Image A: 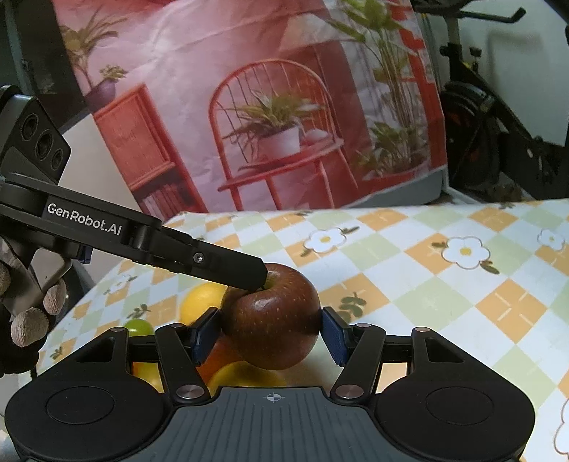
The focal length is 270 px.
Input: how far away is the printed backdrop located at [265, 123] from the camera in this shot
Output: about 81.9 cm
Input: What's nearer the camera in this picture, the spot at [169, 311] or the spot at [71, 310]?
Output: the spot at [169, 311]
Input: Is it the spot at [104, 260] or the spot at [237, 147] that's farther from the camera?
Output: the spot at [104, 260]
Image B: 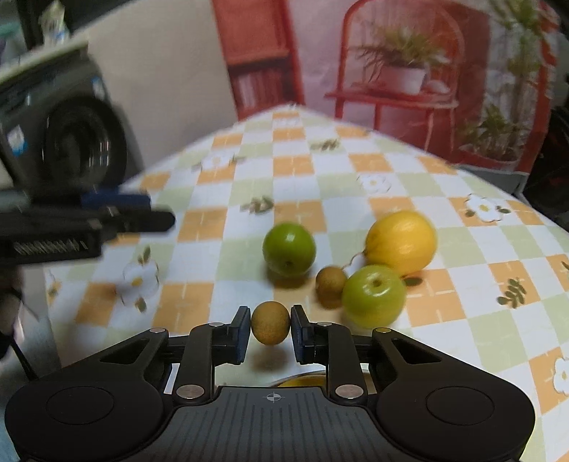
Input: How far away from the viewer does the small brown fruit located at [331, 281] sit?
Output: about 20.1 cm
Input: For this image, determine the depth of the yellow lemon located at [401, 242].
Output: about 19.5 cm
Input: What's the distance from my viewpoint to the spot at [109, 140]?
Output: about 95.5 cm
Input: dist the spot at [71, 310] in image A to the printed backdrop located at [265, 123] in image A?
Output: about 75.3 cm
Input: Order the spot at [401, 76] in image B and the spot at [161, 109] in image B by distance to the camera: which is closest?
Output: the spot at [401, 76] in image B
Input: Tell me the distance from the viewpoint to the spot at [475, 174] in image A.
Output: about 96.0 cm
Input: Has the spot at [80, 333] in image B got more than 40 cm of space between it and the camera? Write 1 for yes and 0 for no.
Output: 0
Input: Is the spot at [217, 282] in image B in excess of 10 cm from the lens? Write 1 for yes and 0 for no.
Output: 1
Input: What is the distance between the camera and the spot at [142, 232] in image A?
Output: about 9.3 cm
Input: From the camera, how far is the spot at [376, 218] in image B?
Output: about 28.0 cm
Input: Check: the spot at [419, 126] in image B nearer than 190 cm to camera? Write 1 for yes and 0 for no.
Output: 1
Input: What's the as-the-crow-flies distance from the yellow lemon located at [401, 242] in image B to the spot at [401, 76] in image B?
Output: about 72.1 cm
